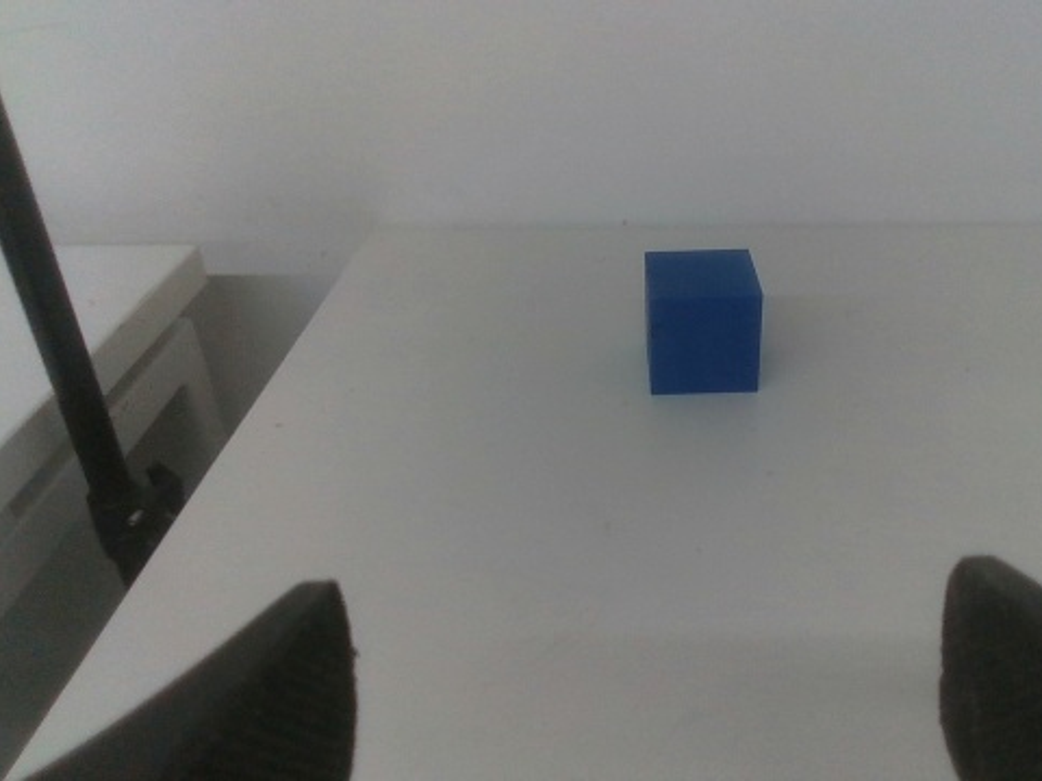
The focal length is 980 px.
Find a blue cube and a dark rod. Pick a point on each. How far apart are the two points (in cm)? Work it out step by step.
Blue cube: pixel (702, 280), depth ≈ 43.8 cm
Dark rod: pixel (18, 224), depth ≈ 41.6 cm
Gap in the image plane ≈ 29.1 cm
Depth gap = 43.8 - 41.6 = 2.2 cm
Straight-line distance = √(gap in the image plane² + depth gap²) = √(29.1² + 2.2²) = 29.2 cm
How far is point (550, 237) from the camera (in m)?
0.633
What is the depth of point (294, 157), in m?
0.629
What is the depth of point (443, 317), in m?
0.540
